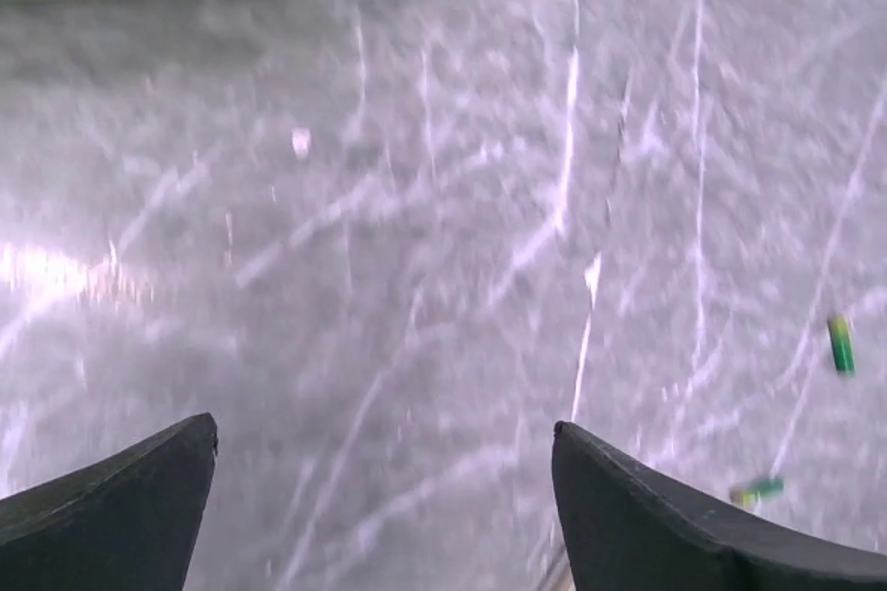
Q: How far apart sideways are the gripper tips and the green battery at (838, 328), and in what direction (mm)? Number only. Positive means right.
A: 325
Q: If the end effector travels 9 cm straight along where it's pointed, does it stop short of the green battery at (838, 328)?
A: Yep
